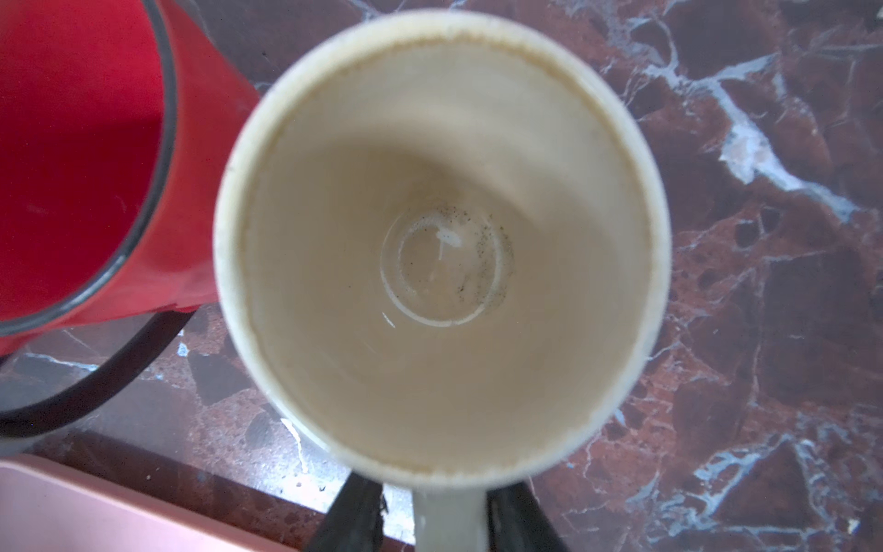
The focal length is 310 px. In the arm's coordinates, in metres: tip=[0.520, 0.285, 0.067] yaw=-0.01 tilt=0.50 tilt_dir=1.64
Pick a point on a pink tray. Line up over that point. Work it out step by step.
Pink tray: at (65, 510)
Where the gripper would land: (433, 455)
Gap right in the image ≈ -0.182 m
Gap up in the image ≈ -0.055 m
Image right, in the arm's axes = (cos(yaw), sin(yaw)) = (cos(-0.01), sin(-0.01)) = (1.000, -0.010)
Image up, in the arm's axes = (-sin(yaw), cos(yaw)) = (0.010, 1.000)
Move = gap right × image right + gap up × image up = -0.182 × (1.000, -0.010) + (-0.055) × (0.010, 1.000) = (-0.183, -0.053) m
Target = tip + move = (0.520, 0.285) + (-0.183, -0.053) = (0.337, 0.232) m
Distance to move = √((-0.183)² + (-0.053)²) = 0.191 m
Lined up to begin with (within 0.02 m)? 0.191 ≥ 0.02, so no
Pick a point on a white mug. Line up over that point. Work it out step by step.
White mug: at (443, 234)
Where the gripper would land: (433, 455)
Gap right in the image ≈ 0.002 m
Gap up in the image ≈ 0.070 m
Image right, in the arm's axes = (cos(yaw), sin(yaw)) = (cos(-0.01), sin(-0.01)) = (1.000, -0.010)
Image up, in the arm's axes = (-sin(yaw), cos(yaw)) = (0.010, 1.000)
Move = gap right × image right + gap up × image up = 0.002 × (1.000, -0.010) + 0.070 × (0.010, 1.000) = (0.003, 0.070) m
Target = tip + move = (0.520, 0.285) + (0.003, 0.070) = (0.523, 0.355) m
Distance to move = √(0.003² + 0.070²) = 0.070 m
Lined up to begin with (within 0.02 m)? 0.070 ≥ 0.02, so no
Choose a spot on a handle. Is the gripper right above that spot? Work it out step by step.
Handle: at (65, 407)
Where the gripper would land: (433, 455)
Gap right in the image ≈ -0.115 m
Gap up in the image ≈ 0.013 m
Image right, in the arm's axes = (cos(yaw), sin(yaw)) = (cos(-0.01), sin(-0.01)) = (1.000, -0.010)
Image up, in the arm's axes = (-sin(yaw), cos(yaw)) = (0.010, 1.000)
Move = gap right × image right + gap up × image up = -0.115 × (1.000, -0.010) + 0.013 × (0.010, 1.000) = (-0.115, 0.014) m
Target = tip + move = (0.520, 0.285) + (-0.115, 0.014) = (0.405, 0.299) m
Distance to move = √((-0.115)² + 0.014²) = 0.116 m
Lined up (within 0.02 m)? 0.116 ≥ 0.02, so no
